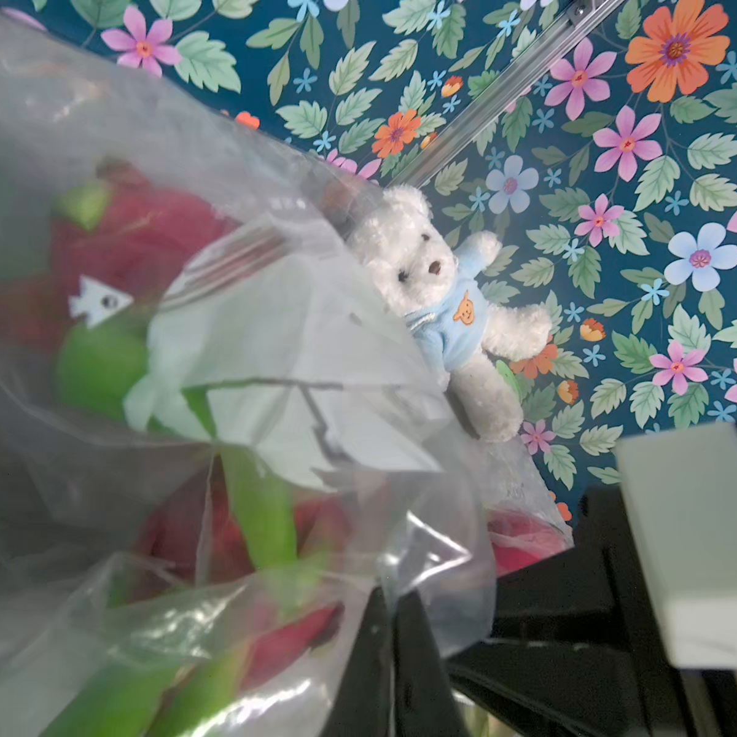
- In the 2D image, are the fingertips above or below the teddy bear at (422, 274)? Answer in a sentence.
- In the 2D image, the fingertips are below the teddy bear at (422, 274).
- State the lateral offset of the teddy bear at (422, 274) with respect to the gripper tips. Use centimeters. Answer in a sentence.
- Lining my fingers up with the teddy bear at (422, 274) takes a sideways move of 2.2 cm right.
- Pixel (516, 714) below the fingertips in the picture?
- Yes.
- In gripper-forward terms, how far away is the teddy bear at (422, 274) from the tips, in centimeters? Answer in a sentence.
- The axial distance from the jaws to the teddy bear at (422, 274) is 35.7 cm.
